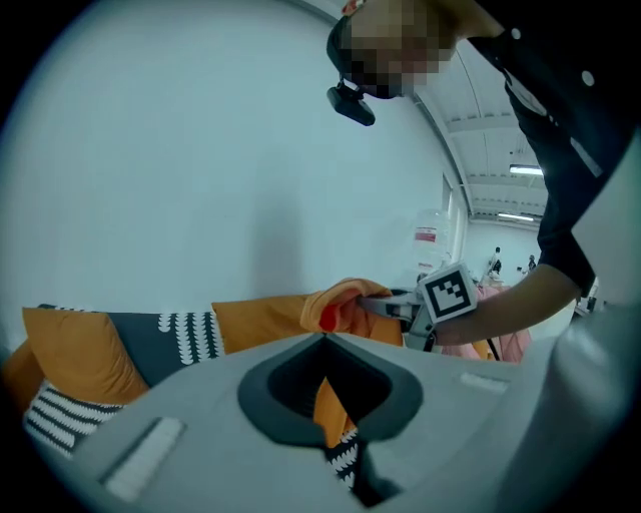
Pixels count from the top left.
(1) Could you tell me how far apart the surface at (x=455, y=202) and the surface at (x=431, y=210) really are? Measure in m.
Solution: 3.128 metres.
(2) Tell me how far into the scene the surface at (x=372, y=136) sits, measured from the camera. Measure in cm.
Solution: 80.3 centimetres.
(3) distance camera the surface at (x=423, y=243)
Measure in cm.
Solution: 97.9 centimetres.
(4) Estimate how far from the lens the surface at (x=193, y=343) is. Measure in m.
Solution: 0.396 metres.
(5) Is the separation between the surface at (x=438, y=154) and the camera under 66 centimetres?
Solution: No.
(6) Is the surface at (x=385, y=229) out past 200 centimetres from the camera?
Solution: No.
